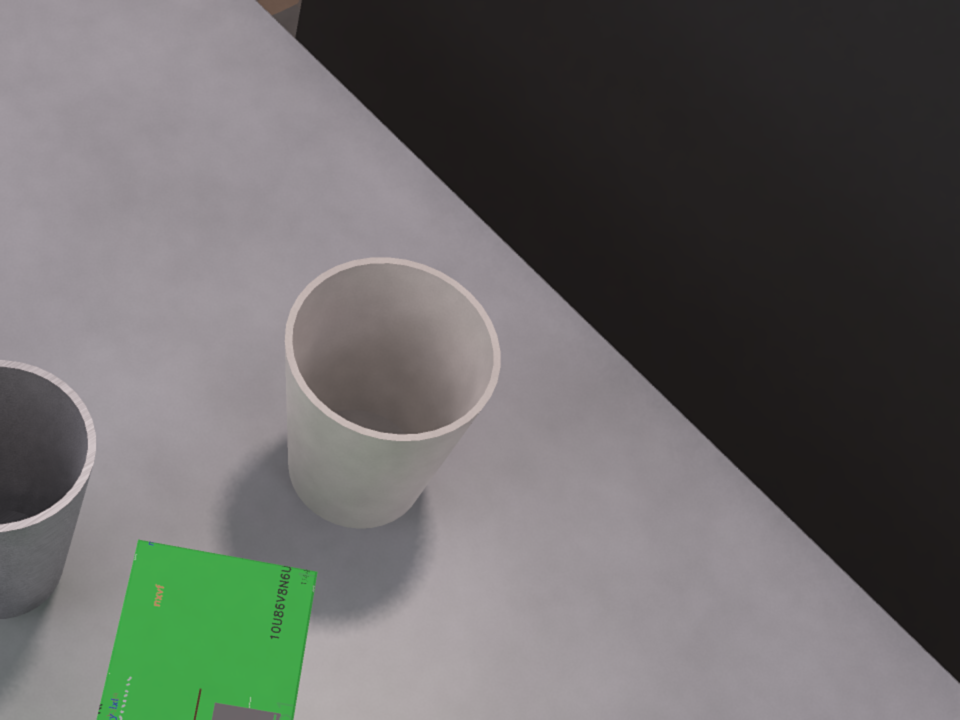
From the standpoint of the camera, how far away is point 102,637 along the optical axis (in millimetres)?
707

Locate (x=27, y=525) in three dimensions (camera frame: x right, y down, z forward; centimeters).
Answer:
(-16.4, 6.0, 61.8)

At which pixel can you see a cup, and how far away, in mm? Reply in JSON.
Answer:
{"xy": [382, 379], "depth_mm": 771}

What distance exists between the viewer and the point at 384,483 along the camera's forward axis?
0.711 m

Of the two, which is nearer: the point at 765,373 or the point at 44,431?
the point at 44,431

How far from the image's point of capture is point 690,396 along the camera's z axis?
1.059 meters

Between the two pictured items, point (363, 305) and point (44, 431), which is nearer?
point (44, 431)

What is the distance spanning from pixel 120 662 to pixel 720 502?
1.182 ft

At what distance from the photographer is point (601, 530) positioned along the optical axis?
0.785 metres

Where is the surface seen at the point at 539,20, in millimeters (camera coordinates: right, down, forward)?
(34, -195, 979)

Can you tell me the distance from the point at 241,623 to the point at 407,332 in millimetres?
229

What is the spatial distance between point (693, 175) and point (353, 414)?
274 mm

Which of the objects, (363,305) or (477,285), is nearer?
(363,305)

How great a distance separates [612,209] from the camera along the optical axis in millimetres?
1020

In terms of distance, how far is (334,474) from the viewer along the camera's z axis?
28.01 inches

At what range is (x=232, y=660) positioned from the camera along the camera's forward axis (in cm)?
53.5

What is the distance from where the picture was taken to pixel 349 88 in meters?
1.160

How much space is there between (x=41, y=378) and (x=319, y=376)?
140 millimetres
